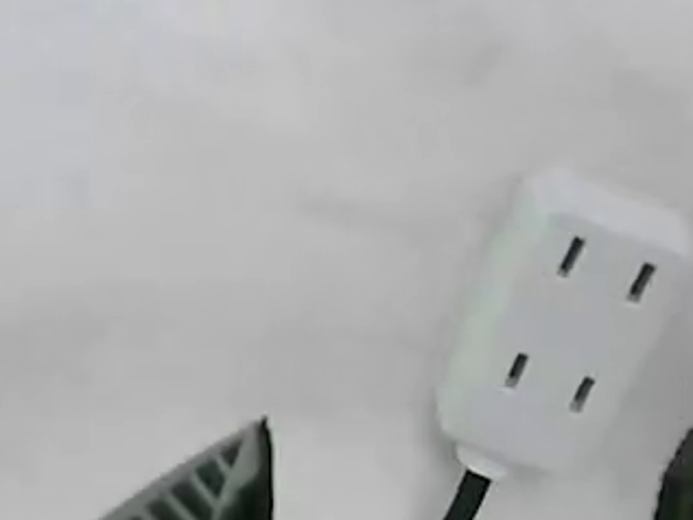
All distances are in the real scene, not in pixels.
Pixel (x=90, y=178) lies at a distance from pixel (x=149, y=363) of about four centimetres.
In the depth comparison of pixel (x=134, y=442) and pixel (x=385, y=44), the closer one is pixel (x=385, y=44).
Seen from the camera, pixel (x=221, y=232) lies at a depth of sixteen centimetres.
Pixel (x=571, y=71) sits fifteen centimetres from the camera.
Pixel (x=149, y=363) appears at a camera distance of seventeen centimetres.
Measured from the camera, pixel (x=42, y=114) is fifteen centimetres away.
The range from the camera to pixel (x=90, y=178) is sixteen centimetres.
